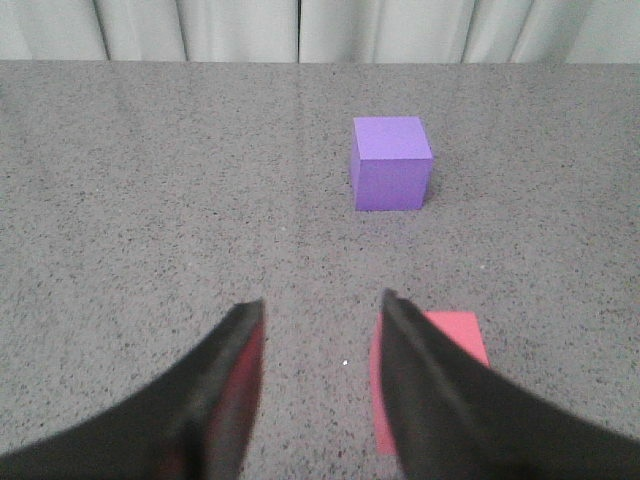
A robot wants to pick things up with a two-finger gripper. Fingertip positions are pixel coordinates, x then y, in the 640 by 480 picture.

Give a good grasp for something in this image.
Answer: [[341, 157], [433, 167]]

